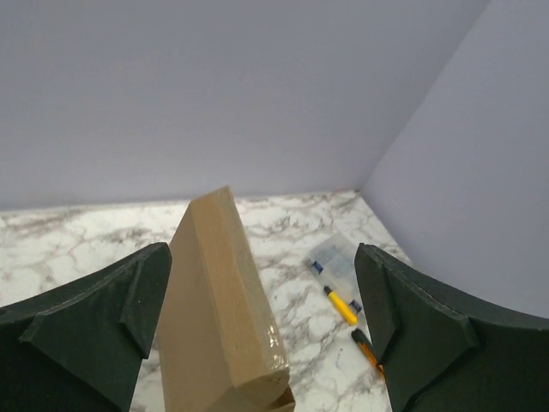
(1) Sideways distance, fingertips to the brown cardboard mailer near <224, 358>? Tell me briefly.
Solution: Something like 48 millimeters to the left.
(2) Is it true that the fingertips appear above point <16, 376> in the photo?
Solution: Yes.
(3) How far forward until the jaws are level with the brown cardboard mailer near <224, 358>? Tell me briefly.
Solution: Estimated 24 millimeters.
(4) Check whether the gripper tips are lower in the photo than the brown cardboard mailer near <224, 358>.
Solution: No.
